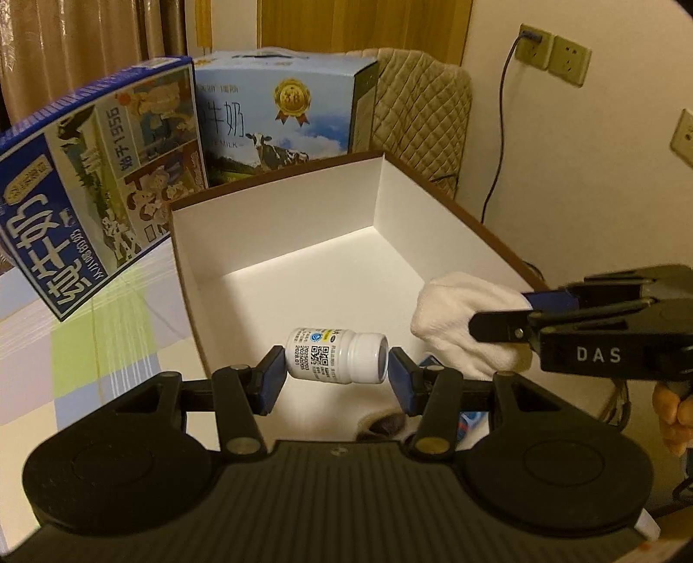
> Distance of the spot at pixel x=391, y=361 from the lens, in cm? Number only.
13.5
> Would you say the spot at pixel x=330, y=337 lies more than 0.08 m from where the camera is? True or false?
true
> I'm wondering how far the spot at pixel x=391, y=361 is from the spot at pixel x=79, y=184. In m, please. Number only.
0.343
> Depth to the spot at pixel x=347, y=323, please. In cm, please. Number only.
33.3
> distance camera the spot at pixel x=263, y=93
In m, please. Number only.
0.336
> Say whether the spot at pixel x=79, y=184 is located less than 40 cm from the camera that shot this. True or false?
true
